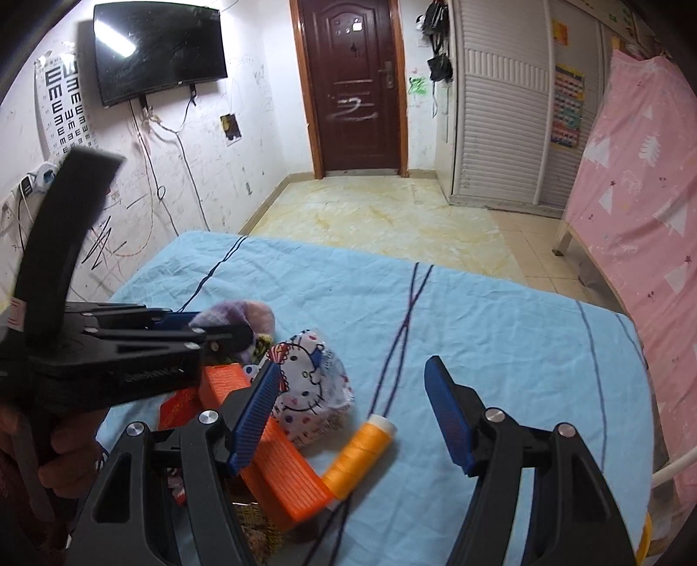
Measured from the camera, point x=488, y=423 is 68 mm away.
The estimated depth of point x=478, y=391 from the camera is 150 mm.
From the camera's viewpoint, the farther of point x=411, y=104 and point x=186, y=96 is point x=411, y=104.
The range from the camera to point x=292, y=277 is 239 mm.
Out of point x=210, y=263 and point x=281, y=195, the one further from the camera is point x=281, y=195.
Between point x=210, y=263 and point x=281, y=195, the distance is 2224 mm.
